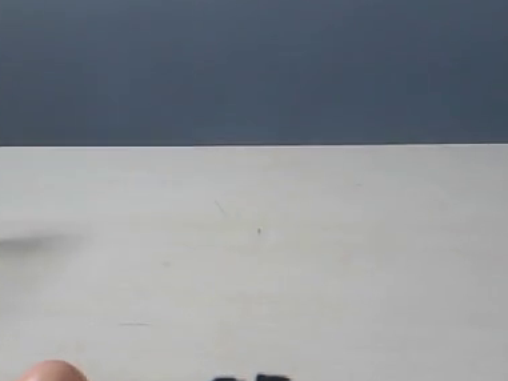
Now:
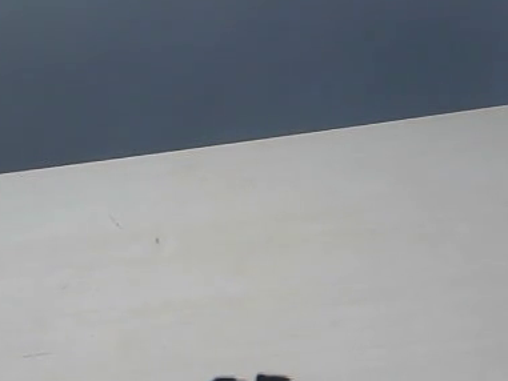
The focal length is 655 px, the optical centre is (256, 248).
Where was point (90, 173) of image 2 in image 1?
[200, 156]
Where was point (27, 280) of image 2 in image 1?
[133, 251]
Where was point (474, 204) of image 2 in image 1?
out of view
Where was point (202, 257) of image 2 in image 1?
[304, 254]
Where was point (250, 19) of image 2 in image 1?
[376, 22]
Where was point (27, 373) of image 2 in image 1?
[127, 341]
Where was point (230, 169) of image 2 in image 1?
[338, 170]
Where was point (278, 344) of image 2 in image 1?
[375, 353]
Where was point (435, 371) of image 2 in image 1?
out of view
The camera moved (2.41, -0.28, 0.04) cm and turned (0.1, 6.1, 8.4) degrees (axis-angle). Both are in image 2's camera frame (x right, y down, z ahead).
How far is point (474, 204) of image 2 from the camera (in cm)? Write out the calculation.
In image 1: out of view, so can't triangulate
Depth ~ 48.9 cm
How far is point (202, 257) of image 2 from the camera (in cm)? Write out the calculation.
In image 1: (304, 254)
Lens distortion: small
With the camera's turn undone = (304, 254) rotated by (-0.1, -6.1, -8.4) degrees = (235, 253)
Parallax in x = 235 - 202 = 33 px
Pixels from centre = 235 - 256 = -21 px
Depth = (focal length * move right - pixels from centre * move ahead) / parallax = (655 * 2.41 - (-21) * 0.04) / 33 = (1578.55 - (-0.84)) / 33 = 1579.39 / 33 = 47.9 cm
